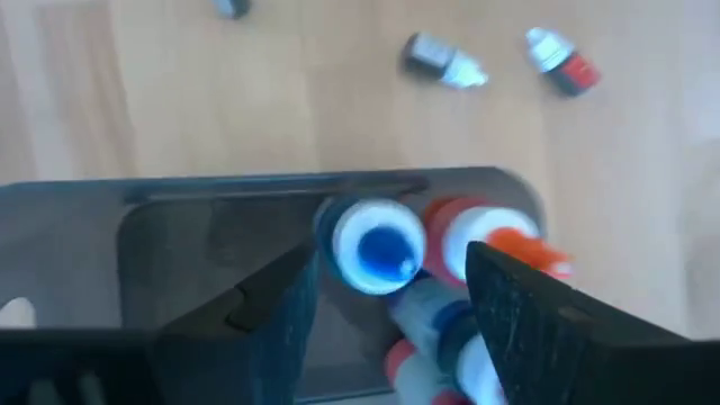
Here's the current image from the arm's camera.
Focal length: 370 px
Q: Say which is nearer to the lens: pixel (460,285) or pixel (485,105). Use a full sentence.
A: From the camera's viewpoint, the closer of pixel (460,285) and pixel (485,105) is pixel (460,285).
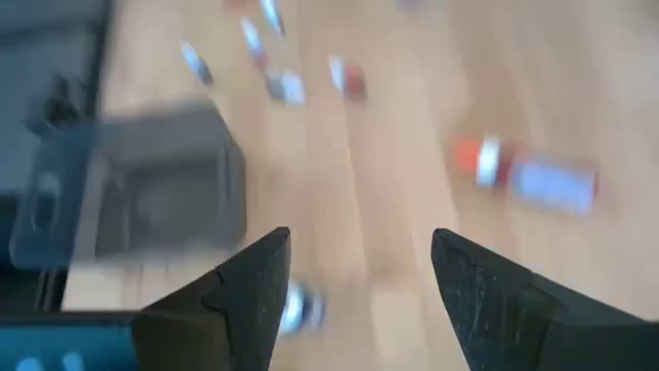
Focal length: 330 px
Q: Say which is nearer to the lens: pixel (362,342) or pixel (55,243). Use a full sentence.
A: From the camera's viewpoint, the closer of pixel (362,342) and pixel (55,243) is pixel (362,342).
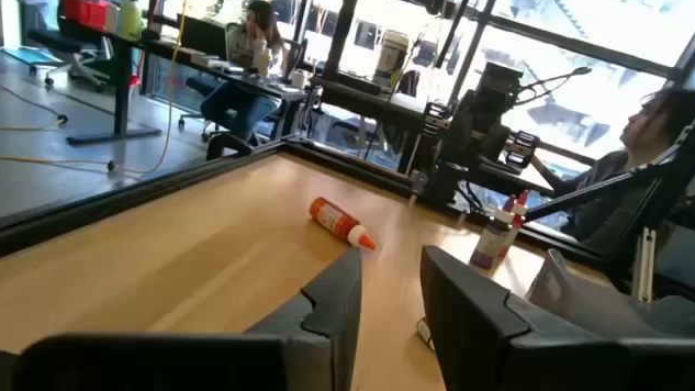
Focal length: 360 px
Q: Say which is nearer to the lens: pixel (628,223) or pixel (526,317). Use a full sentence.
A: From the camera's viewpoint, the closer of pixel (628,223) and pixel (526,317) is pixel (526,317).
